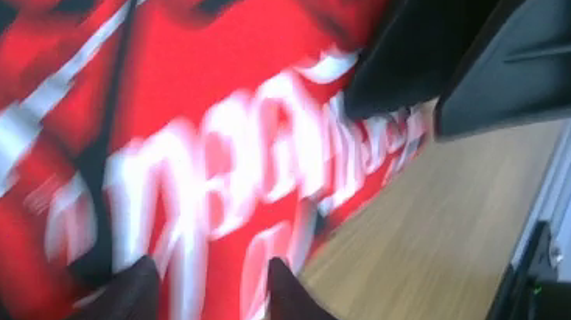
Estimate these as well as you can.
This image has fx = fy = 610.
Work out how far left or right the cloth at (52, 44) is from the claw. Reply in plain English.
The left/right gap between the gripper fingers and the cloth at (52, 44) measures 1.5 in to the left.
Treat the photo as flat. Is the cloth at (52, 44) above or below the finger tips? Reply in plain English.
The cloth at (52, 44) appears above the finger tips in the photo.
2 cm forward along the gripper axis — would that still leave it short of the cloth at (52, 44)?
Yes
